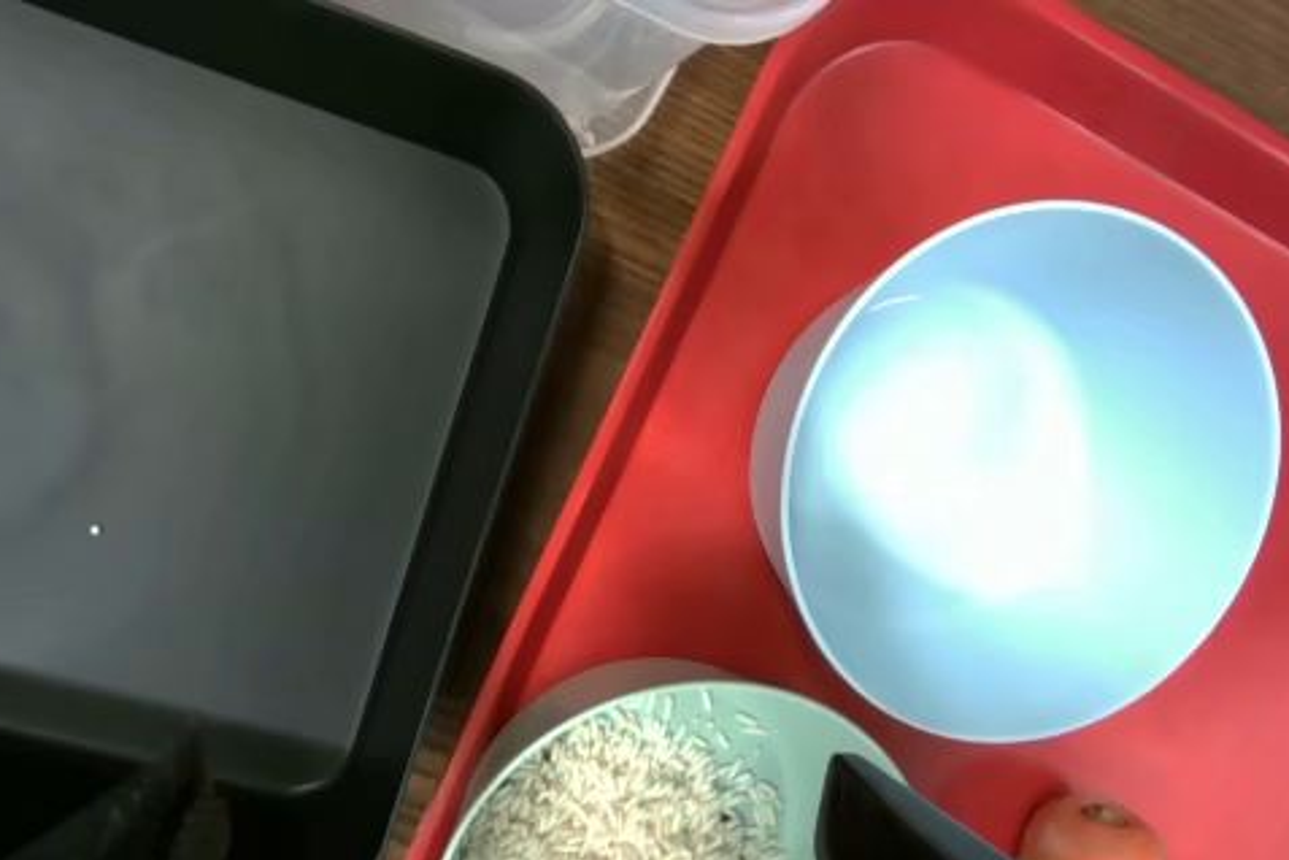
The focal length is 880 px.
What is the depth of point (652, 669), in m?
0.224
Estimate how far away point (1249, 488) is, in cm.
20.1
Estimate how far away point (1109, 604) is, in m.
0.222
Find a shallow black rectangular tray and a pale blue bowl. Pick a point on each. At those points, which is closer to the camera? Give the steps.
Shallow black rectangular tray: at (63, 355), depth ~ 20.6 cm
Pale blue bowl: at (1033, 461), depth ~ 24.0 cm
Comparison: 20.6 < 24.0
Closer to the camera: shallow black rectangular tray
